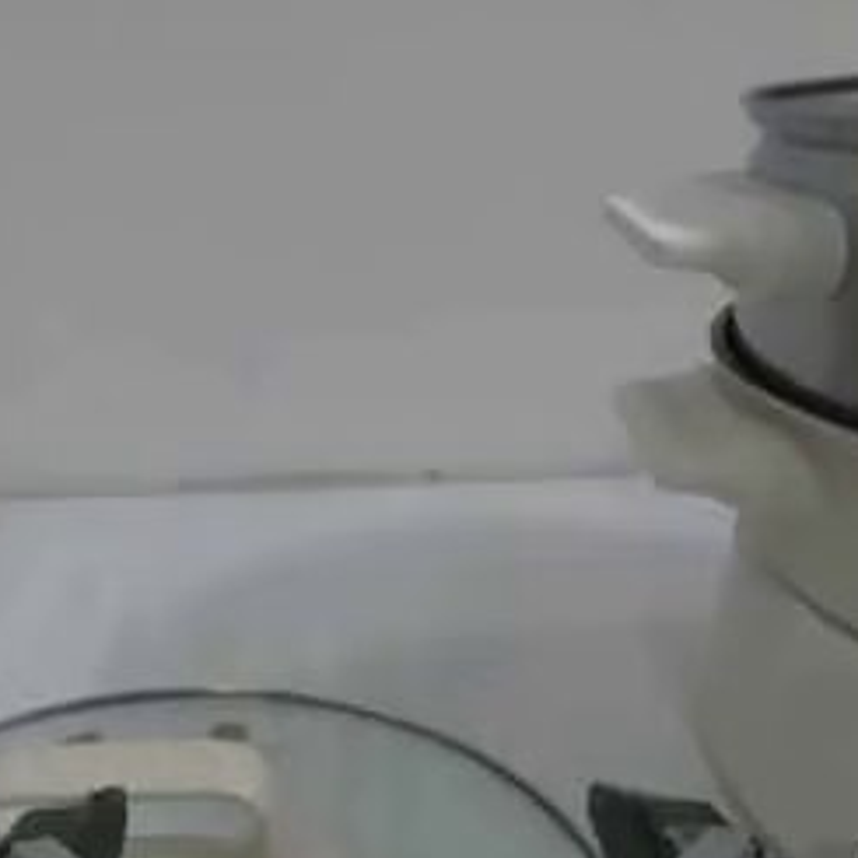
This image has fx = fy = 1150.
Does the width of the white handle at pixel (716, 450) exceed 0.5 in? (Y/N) Y.
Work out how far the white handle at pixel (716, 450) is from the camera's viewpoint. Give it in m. 0.315 m.
